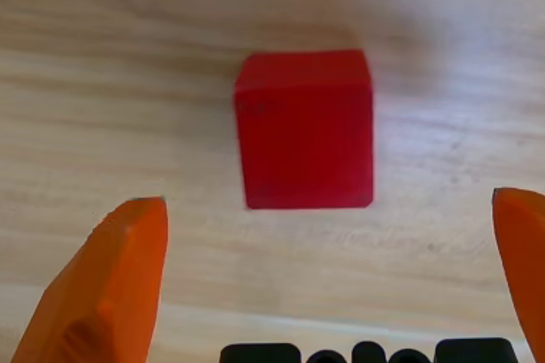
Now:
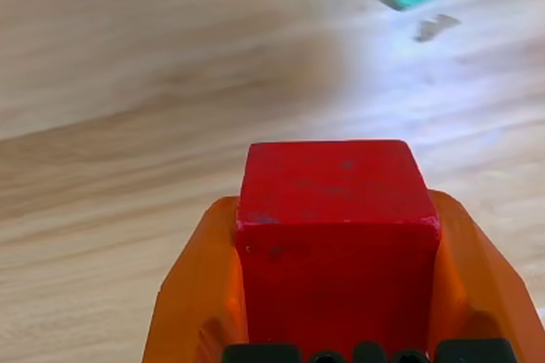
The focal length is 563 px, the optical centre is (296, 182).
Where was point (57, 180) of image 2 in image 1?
[91, 23]
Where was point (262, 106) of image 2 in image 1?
[373, 20]
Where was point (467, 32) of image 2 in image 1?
out of view
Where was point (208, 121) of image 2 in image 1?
[302, 16]
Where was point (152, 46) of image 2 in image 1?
out of view
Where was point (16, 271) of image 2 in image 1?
[0, 117]
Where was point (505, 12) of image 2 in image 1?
out of view
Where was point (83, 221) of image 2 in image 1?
[104, 84]
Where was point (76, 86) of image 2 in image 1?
out of view
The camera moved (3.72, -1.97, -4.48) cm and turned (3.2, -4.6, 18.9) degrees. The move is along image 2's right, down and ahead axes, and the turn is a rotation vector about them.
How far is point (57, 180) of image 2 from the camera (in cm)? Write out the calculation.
In image 1: (91, 23)
Lens distortion: small
Corrected for the turn = (91, 23) rotated by (-3.2, 4.6, -18.9) degrees = (109, 124)
Parallax in y = 124 - 180 = -56 px
Pixels from centre = 124 - 182 = -58 px
Depth = (focal length * move down - pixels from centre * move ahead) / parallax = (563 * (-1.97) - (-58) * (-4.48)) / (-56) = (-1109.11 - 259.84) / (-56) = -1368.95 / (-56) = 24.4 cm
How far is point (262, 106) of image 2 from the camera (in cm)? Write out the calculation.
In image 1: (373, 20)
Lens distortion: small
Corrected for the turn = (373, 20) rotated by (-3.2, 4.6, -18.9) degrees = (366, 28)
Parallax in x = 366 - 262 = 104 px
Pixels from centre = 366 - 296 = 70 px
Depth = (focal length * move right - pixels from centre * move ahead) / parallax = (563 * 3.72 - 70 * (-4.48)) / 104 = (2094.36 - (-313.6)) / 104 = 2407.96 / 104 = 23.2 cm
